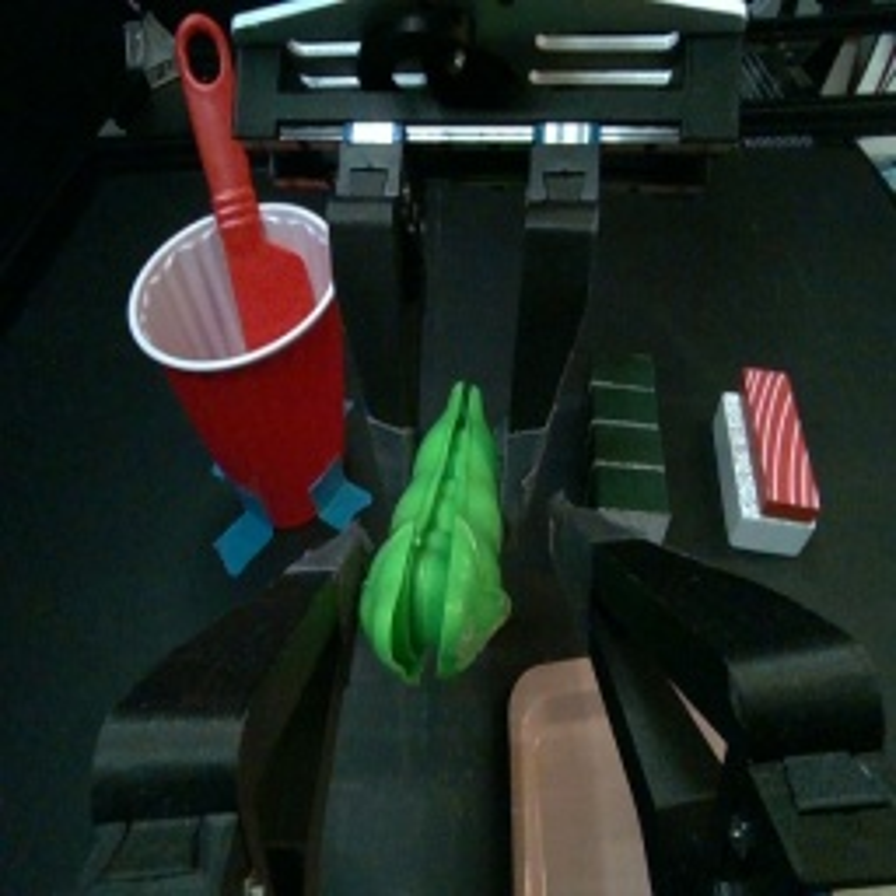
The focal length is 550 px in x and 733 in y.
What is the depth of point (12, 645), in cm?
34.1
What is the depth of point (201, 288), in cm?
34.0
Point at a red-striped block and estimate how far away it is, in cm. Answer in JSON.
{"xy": [785, 481], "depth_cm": 33.4}
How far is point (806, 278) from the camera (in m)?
0.487
